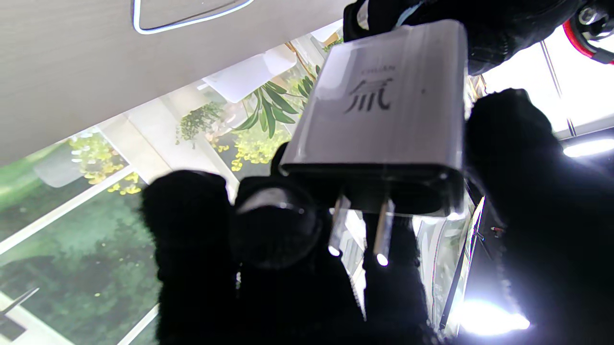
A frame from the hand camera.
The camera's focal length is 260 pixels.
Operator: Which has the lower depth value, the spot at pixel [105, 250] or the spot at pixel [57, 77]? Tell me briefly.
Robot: The spot at pixel [57, 77], it seems.
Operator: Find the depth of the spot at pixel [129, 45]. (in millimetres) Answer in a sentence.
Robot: Its depth is about 267 mm.
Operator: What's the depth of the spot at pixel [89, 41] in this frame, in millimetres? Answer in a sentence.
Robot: I'd say 223 mm.
